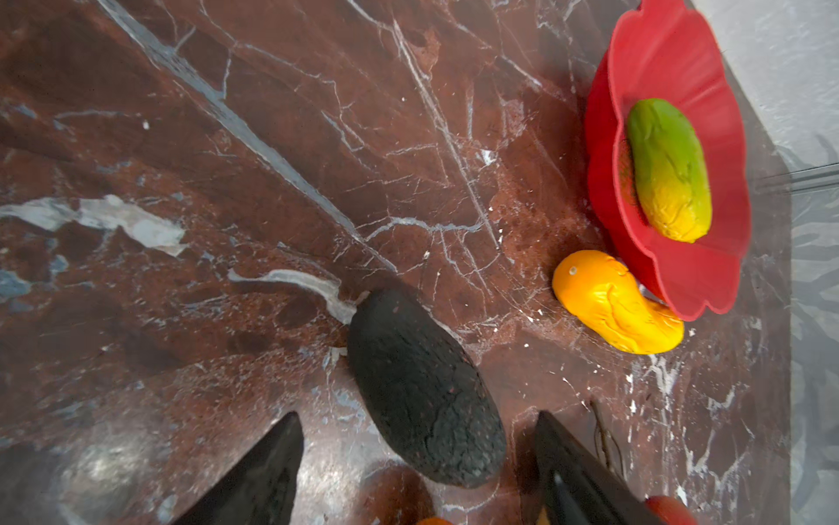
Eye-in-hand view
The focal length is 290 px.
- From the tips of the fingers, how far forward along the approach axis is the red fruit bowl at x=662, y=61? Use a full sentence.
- The forward distance from the fingertips along the gripper's axis to the red fruit bowl at x=662, y=61 is 0.256 m.
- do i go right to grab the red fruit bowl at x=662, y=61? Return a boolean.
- True
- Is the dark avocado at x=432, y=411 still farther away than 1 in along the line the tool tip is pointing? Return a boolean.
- False
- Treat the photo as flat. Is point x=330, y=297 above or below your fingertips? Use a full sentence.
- In the photo, point x=330, y=297 is above the fingertips.
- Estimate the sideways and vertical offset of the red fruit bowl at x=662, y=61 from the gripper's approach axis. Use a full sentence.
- To line the gripper up with the red fruit bowl at x=662, y=61 in its own frame, it should move 0.230 m right and 0.121 m up.
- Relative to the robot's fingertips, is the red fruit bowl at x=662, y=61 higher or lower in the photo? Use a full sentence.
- The red fruit bowl at x=662, y=61 is higher in the photo.
